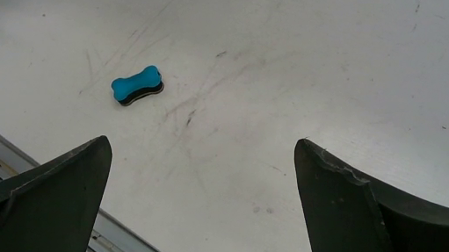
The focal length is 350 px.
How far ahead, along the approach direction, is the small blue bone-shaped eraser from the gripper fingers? 25.1 cm.
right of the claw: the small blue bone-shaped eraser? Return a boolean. False
